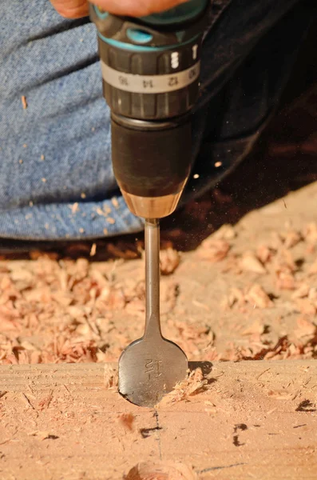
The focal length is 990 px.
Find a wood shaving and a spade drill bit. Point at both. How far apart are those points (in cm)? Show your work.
Wood shaving: at (186, 388), depth ≈ 54.1 cm
Spade drill bit: at (152, 347), depth ≈ 53.8 cm
Gap in the image plane ≈ 2.9 cm
Depth gap = 54.1 − 53.8 = 0.3 cm
Distance = √(gap in the image plane² + depth gap²) = √(2.9² + 0.3²) = 2.9 cm
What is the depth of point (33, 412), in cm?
52.9
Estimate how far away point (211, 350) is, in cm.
67.4
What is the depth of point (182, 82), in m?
0.460
